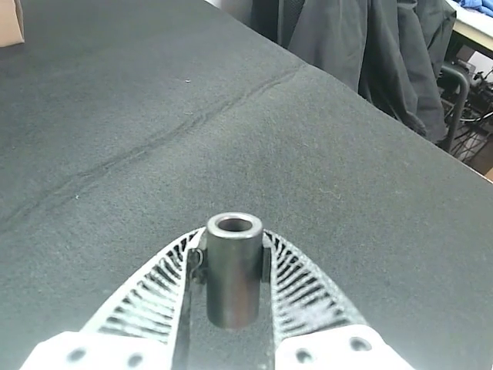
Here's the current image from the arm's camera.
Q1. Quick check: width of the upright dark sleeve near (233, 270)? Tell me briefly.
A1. Just about 2.1 centimeters.

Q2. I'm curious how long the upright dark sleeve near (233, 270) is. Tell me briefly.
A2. About 4.2 centimeters.

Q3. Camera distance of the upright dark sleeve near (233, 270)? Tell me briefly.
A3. That's 12.0 centimeters.

